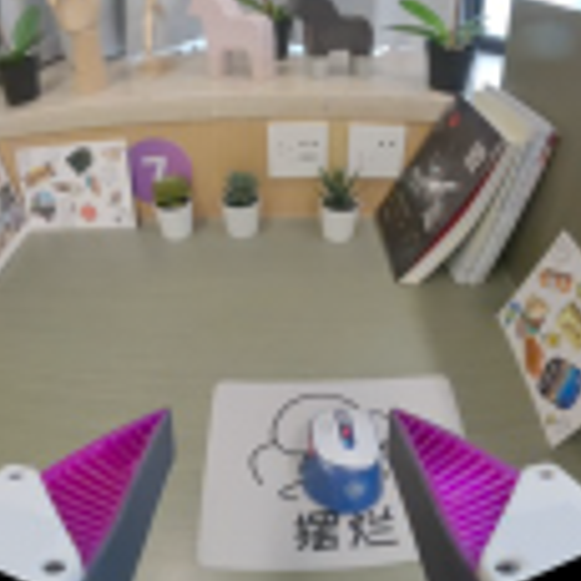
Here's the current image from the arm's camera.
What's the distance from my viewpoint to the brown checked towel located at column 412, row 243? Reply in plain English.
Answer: No brown checked towel in view, so I can't say.
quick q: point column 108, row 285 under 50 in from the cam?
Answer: Yes
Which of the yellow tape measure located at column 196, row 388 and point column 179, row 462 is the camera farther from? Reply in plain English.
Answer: I'd need a view that shows the yellow tape measure, and this one doesn't.
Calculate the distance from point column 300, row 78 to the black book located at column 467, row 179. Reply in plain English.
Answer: Around 12.5 in.
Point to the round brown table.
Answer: I don't see the round brown table anywhere in the frame.
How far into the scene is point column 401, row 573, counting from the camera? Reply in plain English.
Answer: The depth is 12.4 in.
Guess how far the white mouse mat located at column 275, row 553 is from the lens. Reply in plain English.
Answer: About 13.1 in from the camera.
